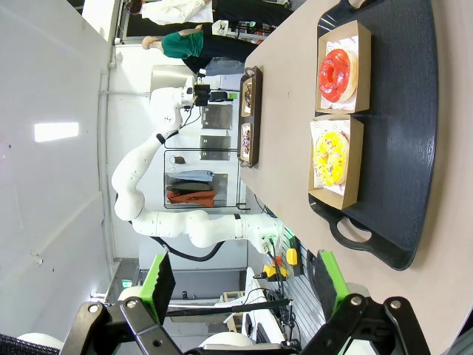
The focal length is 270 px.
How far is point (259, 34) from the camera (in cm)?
301.7
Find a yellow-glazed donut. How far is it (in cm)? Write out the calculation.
Pixel: (330, 148)
Edge pixels: (330, 131), (330, 186)
Apparent size = 186 - 131 = 55 px
Physical size ~ 9.2 cm
Distance = focal length * physical size / apparent size = 270 * 9.2 / 55 = 45.2 cm
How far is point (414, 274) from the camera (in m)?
0.270
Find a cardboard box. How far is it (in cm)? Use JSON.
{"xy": [353, 29], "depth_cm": 33.6}
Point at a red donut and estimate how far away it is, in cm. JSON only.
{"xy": [334, 73], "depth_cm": 38.7}
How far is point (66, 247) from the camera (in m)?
2.536
